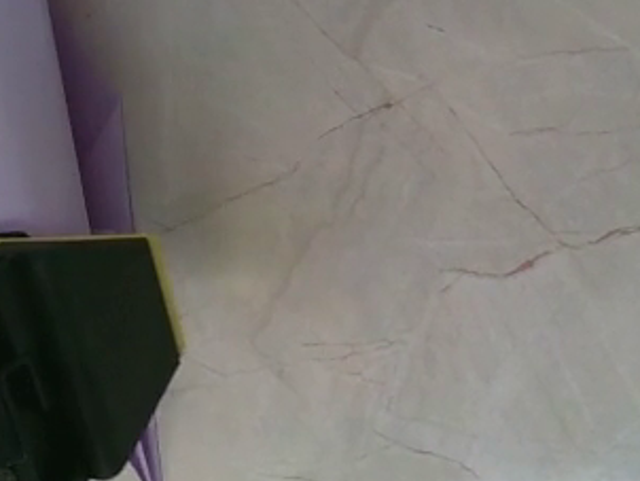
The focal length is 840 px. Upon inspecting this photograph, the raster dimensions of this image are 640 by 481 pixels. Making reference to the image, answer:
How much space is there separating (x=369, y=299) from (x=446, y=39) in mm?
72

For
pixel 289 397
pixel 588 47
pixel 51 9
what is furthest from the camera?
pixel 51 9

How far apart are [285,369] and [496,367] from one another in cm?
7.1

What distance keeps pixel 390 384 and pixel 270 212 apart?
61 mm

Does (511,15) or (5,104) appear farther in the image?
(5,104)

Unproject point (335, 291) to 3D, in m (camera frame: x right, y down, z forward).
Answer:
(0.005, 0.014, 0.233)

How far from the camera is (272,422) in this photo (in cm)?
25.7

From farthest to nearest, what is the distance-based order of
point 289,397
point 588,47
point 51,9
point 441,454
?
point 51,9
point 289,397
point 441,454
point 588,47

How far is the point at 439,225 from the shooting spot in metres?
0.209

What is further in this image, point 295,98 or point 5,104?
point 5,104

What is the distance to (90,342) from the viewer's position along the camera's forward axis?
18.7 cm

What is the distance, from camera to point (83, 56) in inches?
11.39

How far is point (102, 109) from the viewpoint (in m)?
0.287

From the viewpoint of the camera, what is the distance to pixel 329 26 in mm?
221

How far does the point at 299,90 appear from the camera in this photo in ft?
0.757

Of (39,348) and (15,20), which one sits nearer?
(39,348)

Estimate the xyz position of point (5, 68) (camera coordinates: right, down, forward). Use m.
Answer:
(-0.118, -0.065, 0.310)

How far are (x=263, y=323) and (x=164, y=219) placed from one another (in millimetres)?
52

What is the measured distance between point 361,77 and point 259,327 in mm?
84

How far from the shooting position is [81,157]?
299 mm

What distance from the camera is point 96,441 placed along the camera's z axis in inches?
7.53

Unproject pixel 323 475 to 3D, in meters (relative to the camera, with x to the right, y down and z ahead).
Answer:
(0.001, 0.069, 0.248)

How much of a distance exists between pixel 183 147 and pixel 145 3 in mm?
48
